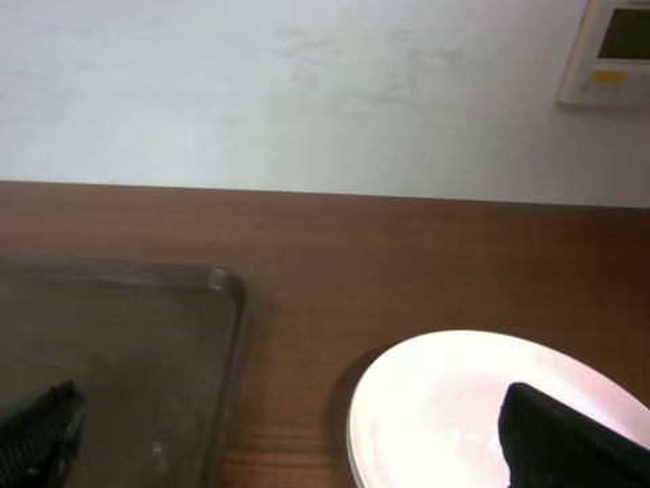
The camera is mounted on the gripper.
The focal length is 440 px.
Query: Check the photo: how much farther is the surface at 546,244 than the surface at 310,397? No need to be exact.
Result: 243 mm
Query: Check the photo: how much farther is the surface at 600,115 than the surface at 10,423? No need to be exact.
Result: 541 mm
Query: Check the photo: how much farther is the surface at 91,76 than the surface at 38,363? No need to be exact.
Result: 222 mm
